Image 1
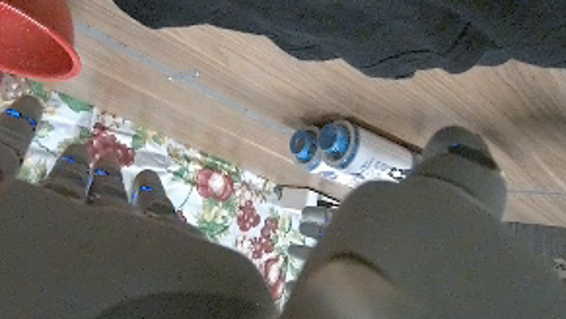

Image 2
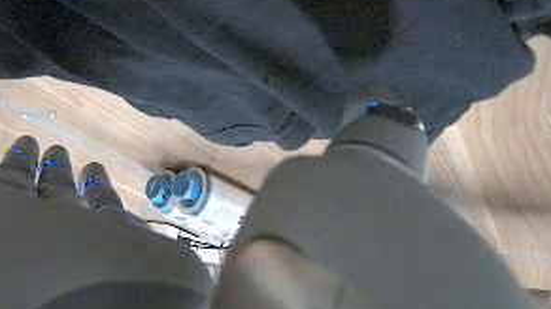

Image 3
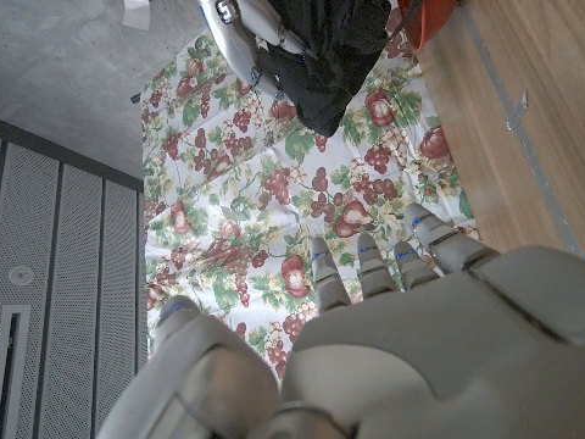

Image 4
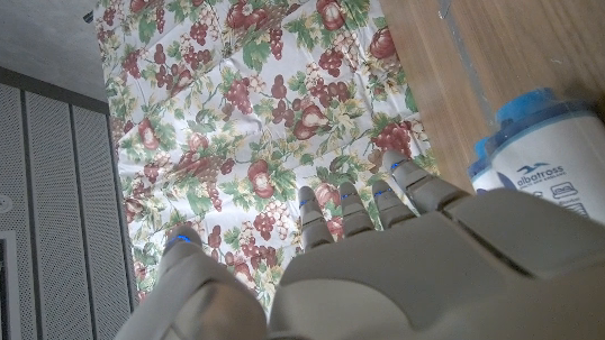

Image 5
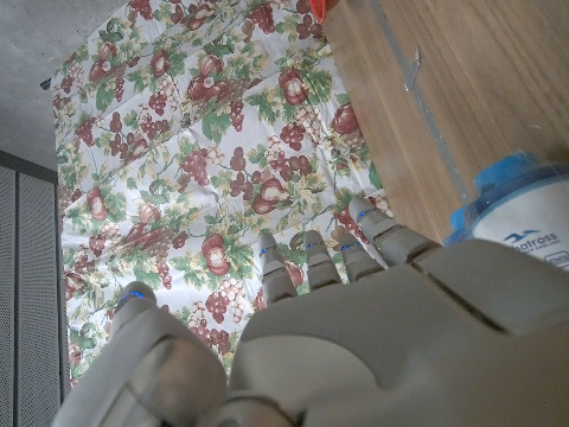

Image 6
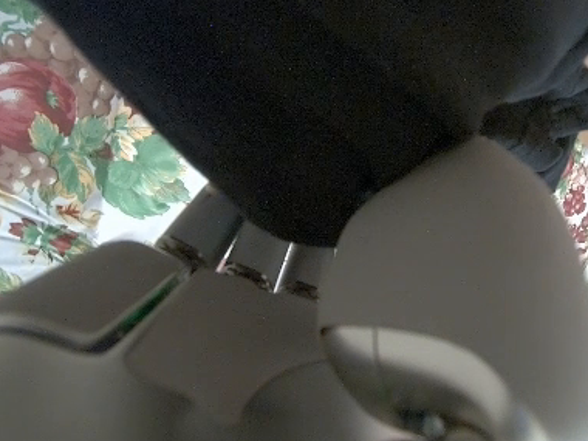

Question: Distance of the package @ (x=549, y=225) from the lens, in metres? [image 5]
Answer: 0.140 metres

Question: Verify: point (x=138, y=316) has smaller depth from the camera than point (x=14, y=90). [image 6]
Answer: Yes

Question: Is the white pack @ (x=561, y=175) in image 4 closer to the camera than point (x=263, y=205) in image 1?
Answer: Yes

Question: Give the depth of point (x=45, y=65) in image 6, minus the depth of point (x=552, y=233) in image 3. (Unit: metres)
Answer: 0.077 metres

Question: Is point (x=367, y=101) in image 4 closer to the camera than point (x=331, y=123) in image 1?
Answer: No

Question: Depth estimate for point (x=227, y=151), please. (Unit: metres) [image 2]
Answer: 0.419 metres

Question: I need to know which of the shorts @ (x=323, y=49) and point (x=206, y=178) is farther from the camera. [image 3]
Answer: Point (x=206, y=178)

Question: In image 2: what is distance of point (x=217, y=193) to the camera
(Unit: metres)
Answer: 0.471 metres

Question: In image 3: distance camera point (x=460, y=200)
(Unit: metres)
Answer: 0.526 metres

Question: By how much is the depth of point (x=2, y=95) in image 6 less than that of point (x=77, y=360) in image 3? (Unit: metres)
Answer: 0.837 metres

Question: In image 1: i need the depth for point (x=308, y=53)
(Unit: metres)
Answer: 0.300 metres

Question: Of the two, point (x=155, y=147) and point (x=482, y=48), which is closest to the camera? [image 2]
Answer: Point (x=482, y=48)

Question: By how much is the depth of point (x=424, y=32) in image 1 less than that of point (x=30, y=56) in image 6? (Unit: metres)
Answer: 0.116 metres

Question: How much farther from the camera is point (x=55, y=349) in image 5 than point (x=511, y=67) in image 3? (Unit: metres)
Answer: 0.842 metres

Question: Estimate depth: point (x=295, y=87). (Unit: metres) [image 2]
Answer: 0.160 metres

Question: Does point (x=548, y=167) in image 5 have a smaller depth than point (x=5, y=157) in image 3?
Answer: Yes

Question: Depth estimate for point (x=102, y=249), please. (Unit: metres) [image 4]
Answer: 1.235 metres

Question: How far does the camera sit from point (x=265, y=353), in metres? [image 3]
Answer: 0.620 metres

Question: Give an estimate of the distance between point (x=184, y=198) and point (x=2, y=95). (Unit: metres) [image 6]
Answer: 0.162 metres

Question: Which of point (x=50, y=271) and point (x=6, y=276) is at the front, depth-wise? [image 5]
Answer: Point (x=6, y=276)

